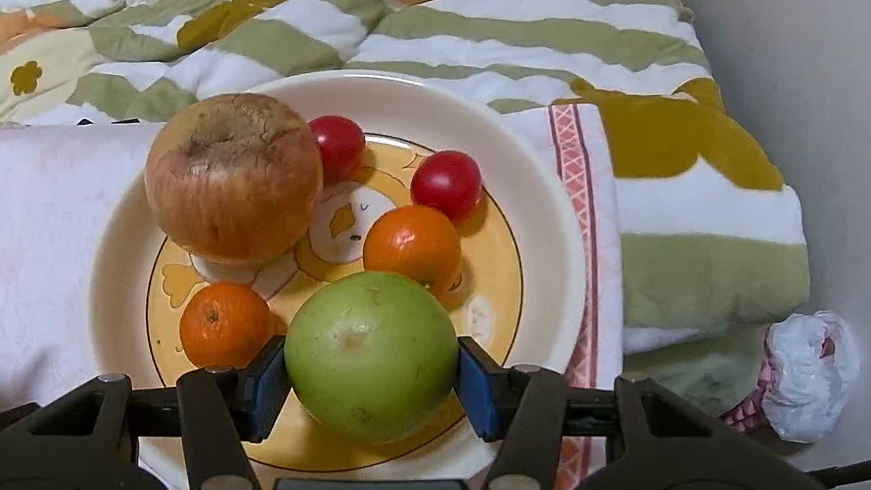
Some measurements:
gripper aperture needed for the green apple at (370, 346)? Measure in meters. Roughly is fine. 0.04m.
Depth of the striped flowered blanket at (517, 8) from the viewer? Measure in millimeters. 626mm.
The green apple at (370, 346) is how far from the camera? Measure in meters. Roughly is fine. 0.12m.
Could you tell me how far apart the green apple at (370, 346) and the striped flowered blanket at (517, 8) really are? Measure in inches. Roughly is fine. 26in.
